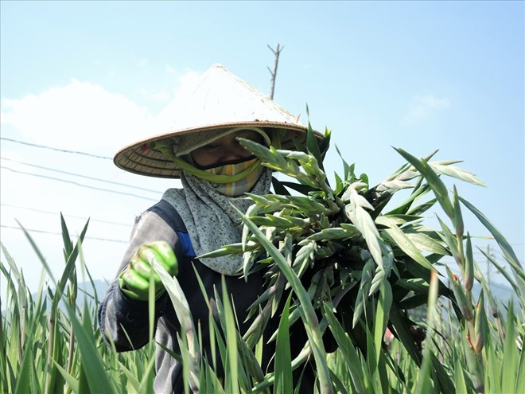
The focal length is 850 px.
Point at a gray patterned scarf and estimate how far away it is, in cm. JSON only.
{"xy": [213, 217], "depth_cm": 170.6}
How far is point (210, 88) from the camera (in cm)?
175.6
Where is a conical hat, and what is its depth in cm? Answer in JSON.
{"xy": [211, 115], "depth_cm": 166.0}
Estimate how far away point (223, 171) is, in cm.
172.5
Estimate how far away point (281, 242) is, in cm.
134.8
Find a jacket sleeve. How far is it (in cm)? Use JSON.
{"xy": [125, 309], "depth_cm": 147.4}
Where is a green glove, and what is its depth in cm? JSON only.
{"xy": [145, 271], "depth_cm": 136.9}
